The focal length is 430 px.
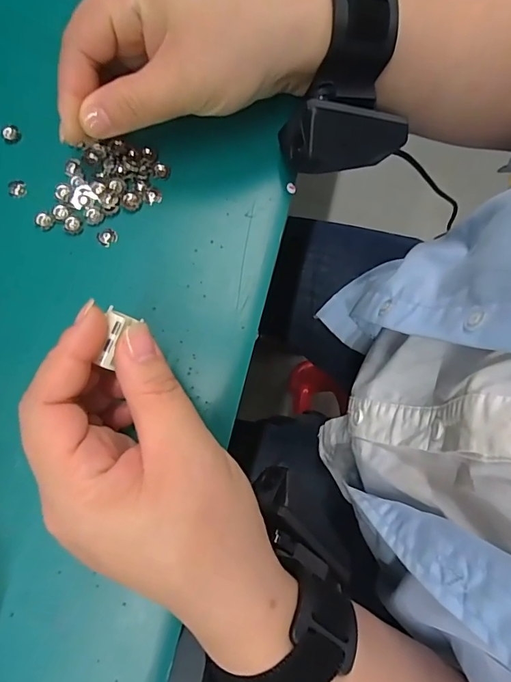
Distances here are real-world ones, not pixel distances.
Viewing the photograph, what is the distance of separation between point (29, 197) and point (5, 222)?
1.9 cm

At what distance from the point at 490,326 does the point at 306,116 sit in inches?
5.27

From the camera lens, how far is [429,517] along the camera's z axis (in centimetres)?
20.7

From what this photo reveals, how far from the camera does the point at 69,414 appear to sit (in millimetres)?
149

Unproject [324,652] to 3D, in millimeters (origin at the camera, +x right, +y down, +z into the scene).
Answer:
(27, 122, 168)

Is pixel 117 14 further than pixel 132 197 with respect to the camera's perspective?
No

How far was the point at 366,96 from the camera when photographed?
0.227 m

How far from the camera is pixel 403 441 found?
25.5 cm

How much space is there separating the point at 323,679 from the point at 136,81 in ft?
0.866

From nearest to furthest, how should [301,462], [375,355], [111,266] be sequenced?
[111,266] < [375,355] < [301,462]

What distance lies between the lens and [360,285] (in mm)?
453

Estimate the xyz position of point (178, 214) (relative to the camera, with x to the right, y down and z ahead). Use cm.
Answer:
(-4.3, -7.1, 24.1)

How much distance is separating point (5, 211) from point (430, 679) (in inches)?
12.65

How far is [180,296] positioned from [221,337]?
3.2 centimetres

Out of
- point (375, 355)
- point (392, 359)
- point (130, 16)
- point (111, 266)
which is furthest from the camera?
point (375, 355)

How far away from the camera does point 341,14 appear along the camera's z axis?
20.1 cm

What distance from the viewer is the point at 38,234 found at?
23.3 cm

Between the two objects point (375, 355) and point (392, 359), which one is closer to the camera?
point (392, 359)

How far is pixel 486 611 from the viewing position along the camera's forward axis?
16.0 cm

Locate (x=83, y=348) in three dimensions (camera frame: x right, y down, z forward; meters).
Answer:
(-0.063, 0.003, 0.156)

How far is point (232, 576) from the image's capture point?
155mm

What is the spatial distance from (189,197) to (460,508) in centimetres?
21.2

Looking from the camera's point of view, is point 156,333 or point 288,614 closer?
point 288,614
